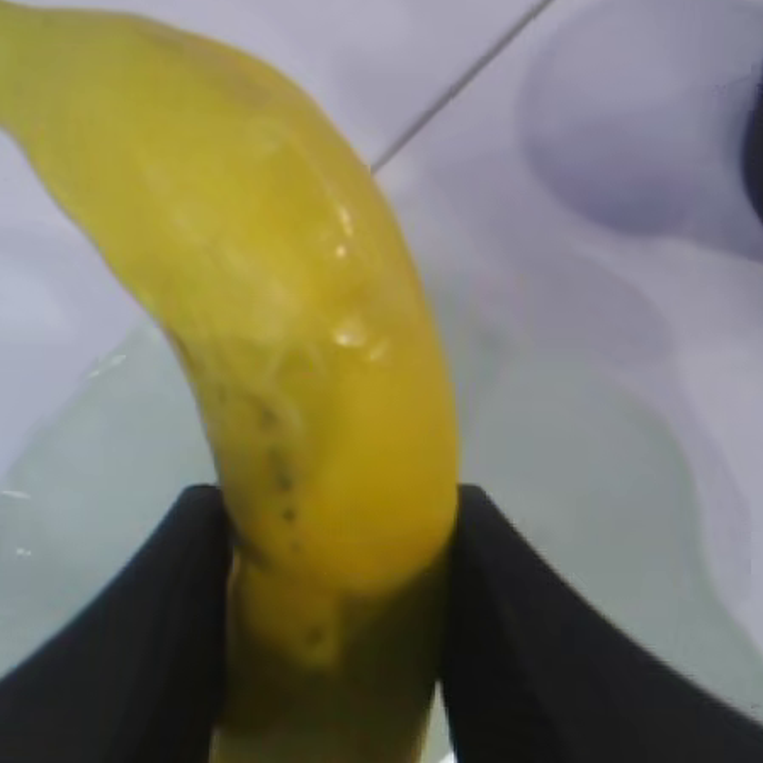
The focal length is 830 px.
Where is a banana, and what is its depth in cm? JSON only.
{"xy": [265, 305], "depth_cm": 8.9}
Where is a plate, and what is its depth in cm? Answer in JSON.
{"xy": [588, 508], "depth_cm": 24.4}
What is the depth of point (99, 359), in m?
0.31
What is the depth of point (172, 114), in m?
0.09
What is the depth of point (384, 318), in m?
0.09
